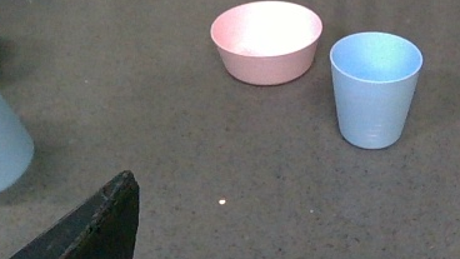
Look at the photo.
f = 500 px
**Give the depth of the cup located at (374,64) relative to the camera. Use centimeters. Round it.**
About 46 centimeters

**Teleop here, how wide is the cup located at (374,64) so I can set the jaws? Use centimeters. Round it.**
About 6 centimeters

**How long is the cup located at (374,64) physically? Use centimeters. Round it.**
About 10 centimeters

